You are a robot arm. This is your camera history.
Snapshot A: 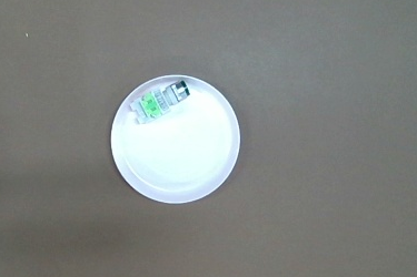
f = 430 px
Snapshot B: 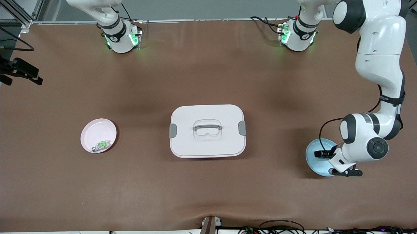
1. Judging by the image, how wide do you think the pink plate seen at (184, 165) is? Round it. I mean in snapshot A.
18 centimeters
